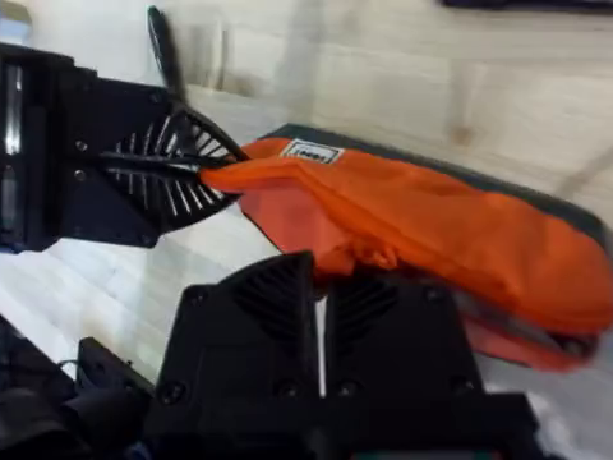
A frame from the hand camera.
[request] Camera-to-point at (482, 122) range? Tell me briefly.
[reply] Around 25.9cm.
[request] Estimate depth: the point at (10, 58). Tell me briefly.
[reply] Estimated at 21.2cm.
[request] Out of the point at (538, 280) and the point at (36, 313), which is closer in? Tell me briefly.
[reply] The point at (538, 280) is in front.
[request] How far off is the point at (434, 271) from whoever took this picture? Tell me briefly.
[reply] I'd say 18.5cm.
